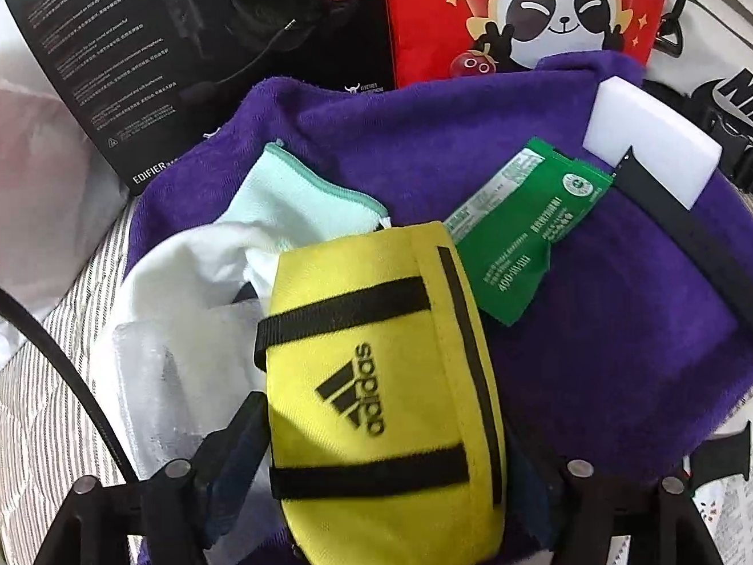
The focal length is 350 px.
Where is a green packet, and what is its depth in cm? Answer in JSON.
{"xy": [506, 230], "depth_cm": 15.0}
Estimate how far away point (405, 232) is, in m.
0.111
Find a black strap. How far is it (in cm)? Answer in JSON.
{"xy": [398, 297], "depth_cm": 10.1}
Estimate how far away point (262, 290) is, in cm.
12.2
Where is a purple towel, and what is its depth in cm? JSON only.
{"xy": [627, 357], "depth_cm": 12.6}
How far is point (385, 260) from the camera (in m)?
0.107
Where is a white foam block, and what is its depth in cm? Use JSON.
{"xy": [620, 101], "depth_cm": 13.5}
